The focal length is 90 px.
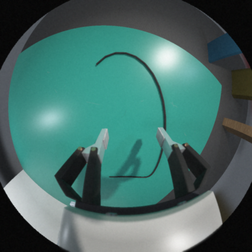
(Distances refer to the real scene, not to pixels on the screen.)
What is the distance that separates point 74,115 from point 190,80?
9.49 inches

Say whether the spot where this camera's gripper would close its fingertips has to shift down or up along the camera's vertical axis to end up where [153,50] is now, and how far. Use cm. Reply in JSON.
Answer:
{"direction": "up", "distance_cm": 15.0}

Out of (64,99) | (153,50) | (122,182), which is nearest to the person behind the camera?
(153,50)

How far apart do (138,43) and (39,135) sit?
33.9cm

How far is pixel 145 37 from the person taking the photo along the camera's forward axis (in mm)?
101

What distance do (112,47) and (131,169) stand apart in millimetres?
252

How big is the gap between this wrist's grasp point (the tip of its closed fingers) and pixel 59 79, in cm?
18.7

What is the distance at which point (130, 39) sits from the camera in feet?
0.340

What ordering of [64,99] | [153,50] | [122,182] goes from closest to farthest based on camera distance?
1. [153,50]
2. [64,99]
3. [122,182]

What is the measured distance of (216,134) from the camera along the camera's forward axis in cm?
97.4

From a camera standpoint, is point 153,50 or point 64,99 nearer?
point 153,50

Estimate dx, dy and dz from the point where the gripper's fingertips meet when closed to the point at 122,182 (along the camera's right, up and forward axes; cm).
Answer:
(-1.8, -13.8, 7.6)

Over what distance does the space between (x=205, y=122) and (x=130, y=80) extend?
0.194m

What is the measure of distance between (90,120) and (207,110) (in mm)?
260

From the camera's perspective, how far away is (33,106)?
0.140 metres

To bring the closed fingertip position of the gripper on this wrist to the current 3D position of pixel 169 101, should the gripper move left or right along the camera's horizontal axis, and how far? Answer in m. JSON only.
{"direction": "right", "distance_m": 0.067}

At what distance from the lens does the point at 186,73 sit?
118mm

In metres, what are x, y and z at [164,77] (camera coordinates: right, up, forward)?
(0.068, 0.086, 0.124)

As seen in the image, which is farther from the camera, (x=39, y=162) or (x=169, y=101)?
(x=39, y=162)

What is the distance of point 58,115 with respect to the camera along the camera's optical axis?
146mm

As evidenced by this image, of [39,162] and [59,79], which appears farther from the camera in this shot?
[39,162]

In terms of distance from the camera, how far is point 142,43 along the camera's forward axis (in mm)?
106

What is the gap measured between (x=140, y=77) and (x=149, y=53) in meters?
0.056

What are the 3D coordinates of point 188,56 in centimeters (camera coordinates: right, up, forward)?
(13.7, 15.1, 10.5)

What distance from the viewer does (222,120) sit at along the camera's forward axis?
0.893 meters

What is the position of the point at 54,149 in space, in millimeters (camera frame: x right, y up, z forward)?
(-197, -65, 170)

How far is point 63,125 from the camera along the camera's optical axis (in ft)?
0.497
